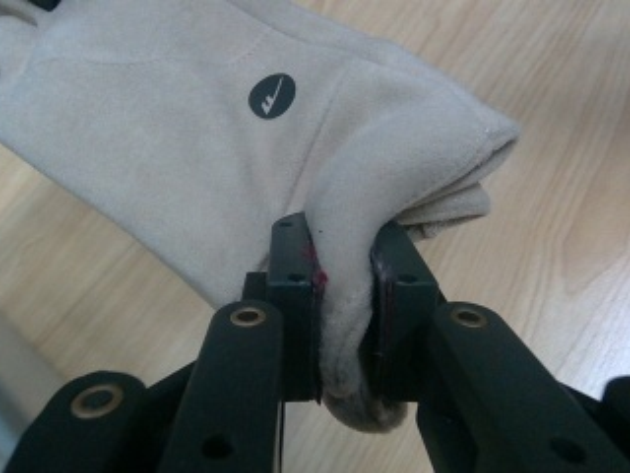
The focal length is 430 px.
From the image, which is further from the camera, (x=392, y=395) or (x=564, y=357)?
(x=564, y=357)

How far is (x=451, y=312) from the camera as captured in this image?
75 mm

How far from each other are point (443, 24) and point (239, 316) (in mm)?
276

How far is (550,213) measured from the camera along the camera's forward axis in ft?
0.680

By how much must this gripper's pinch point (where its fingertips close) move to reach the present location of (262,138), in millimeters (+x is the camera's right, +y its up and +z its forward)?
(-21, 39, 22)

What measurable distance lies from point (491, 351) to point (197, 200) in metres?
0.093

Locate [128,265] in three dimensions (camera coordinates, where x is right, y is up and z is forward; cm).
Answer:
(-11.0, -1.7, 24.6)

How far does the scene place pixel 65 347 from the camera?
0.228 meters

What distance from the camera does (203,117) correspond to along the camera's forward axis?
14.7 centimetres

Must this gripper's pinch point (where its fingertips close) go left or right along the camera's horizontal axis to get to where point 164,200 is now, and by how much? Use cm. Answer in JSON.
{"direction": "left", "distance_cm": 5.1}

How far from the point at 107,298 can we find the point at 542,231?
23.0cm

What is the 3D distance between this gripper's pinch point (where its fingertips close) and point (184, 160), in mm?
62

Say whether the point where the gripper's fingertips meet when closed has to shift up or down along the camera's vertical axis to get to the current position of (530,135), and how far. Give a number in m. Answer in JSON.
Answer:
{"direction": "up", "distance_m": 0.061}

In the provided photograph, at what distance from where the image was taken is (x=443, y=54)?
0.270 m

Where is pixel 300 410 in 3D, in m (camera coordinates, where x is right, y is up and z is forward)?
(-0.007, -0.077, 0.188)

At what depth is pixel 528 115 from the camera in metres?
0.236

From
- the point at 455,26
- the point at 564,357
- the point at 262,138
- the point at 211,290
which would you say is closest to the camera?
the point at 211,290

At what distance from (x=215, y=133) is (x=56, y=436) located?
109mm

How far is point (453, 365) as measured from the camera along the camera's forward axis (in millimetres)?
64

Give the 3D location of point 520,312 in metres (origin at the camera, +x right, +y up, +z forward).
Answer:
(0.089, -0.033, 0.189)

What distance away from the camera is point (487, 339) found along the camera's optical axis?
0.222ft

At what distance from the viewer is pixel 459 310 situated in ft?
0.246

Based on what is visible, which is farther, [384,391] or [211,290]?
[211,290]

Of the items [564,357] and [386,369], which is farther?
[564,357]

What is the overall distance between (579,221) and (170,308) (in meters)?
0.206

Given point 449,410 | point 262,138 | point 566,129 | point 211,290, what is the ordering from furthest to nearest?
point 566,129 → point 262,138 → point 211,290 → point 449,410

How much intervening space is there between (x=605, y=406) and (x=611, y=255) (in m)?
0.162
